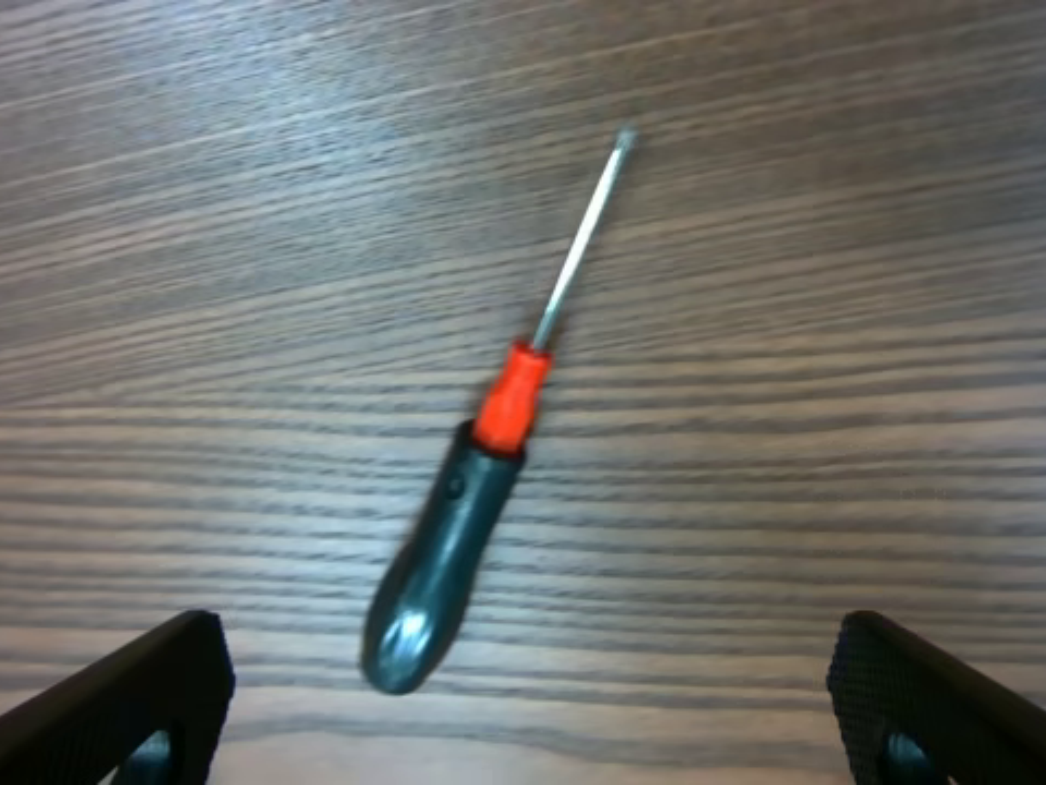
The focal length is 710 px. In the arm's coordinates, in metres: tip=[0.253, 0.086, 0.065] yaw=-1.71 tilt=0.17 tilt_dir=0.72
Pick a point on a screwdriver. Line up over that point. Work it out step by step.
Screwdriver: pixel (430, 578)
Where the gripper would land: (573, 425)
Gap right in the image ≈ -0.032 m
Gap up in the image ≈ -0.034 m
Image right, in the arm's axes = (cos(yaw), sin(yaw)) = (cos(-1.71), sin(-1.71)) = (-0.139, -0.990)
Image up, in the arm's axes = (-sin(yaw), cos(yaw)) = (0.990, -0.139)
Move = gap right * image right + gap up * image up = -0.032 * (-0.139, -0.990) + (-0.034) * (0.990, -0.139) = (-0.029, 0.036) m
Goal = tip + move = (0.253, 0.086) + (-0.029, 0.036) = (0.224, 0.122) m
Length of the move = sqrt((-0.029)^2 + 0.036^2) = 0.046 m
Already lined up (within 0.02 m)? 0.046 >= 0.02, so no
